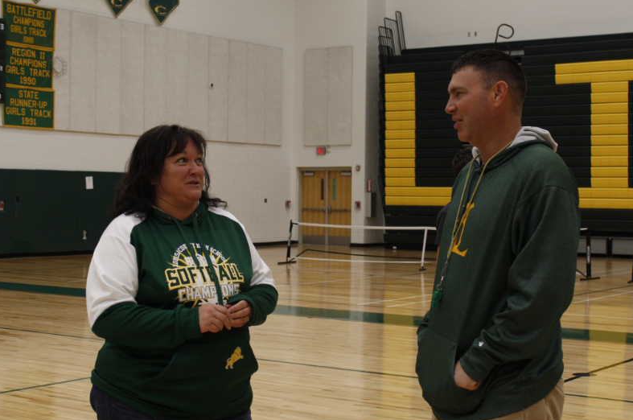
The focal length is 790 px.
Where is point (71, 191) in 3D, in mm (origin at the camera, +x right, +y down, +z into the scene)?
(-5979, -443, 19228)

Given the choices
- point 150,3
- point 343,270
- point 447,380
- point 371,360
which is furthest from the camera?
point 150,3

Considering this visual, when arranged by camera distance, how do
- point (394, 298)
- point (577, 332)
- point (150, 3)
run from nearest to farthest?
point (577, 332)
point (394, 298)
point (150, 3)

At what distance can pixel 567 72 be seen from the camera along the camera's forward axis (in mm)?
20081

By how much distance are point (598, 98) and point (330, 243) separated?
8880 mm

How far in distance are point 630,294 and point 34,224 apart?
1321 centimetres

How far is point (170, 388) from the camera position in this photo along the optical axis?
2.50m

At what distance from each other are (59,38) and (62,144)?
8.28 ft

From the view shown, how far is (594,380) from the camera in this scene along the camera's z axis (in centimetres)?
653

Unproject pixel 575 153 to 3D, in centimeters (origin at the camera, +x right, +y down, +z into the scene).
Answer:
(651, -143, 2009)

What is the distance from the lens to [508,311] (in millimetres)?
2217

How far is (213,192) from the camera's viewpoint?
851 inches

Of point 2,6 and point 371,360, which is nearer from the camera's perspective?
point 371,360

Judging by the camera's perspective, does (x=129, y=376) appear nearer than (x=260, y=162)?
Yes

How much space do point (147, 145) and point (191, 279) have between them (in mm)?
507

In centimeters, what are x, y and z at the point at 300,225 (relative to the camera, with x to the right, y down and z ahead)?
(-51, 50, 2523)

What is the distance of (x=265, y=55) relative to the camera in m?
23.7

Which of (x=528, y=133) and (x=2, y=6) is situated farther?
(x=2, y=6)

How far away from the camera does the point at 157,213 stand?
269 cm

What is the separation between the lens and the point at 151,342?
2.44 metres

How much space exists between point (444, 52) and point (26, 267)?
12507 millimetres

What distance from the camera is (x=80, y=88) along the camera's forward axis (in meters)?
19.3

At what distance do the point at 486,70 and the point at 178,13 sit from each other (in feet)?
65.9
